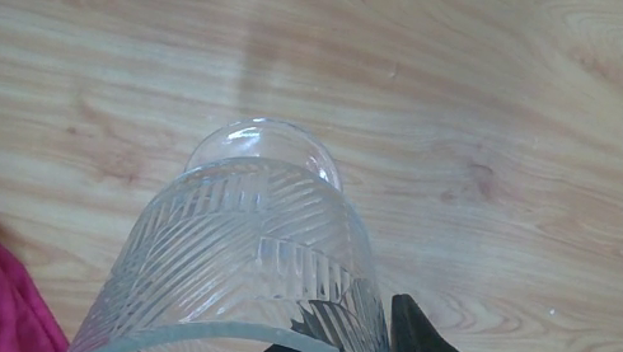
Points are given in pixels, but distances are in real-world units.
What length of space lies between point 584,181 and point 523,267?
5.9cm

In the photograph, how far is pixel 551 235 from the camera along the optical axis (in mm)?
295

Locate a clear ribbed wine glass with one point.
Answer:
[257, 243]

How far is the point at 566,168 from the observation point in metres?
0.283

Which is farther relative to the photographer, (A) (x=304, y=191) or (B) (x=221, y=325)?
(A) (x=304, y=191)

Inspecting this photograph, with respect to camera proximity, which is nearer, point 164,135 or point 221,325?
point 221,325

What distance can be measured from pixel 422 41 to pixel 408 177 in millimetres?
68

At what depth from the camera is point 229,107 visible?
272mm

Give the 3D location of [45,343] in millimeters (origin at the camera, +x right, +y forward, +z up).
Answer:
(-140, 298, -89)

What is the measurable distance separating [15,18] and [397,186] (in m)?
0.189

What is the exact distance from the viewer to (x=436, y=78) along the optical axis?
268 millimetres

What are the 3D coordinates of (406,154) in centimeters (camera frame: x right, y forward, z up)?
(4.9, 28.0, 1.1)

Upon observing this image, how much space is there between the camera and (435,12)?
25.9cm

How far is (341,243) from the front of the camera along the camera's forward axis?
12.7 centimetres

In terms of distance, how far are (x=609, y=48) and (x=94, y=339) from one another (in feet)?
0.871

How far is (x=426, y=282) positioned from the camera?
11.91 inches

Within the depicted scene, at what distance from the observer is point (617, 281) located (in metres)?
0.305

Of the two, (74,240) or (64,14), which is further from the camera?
(74,240)
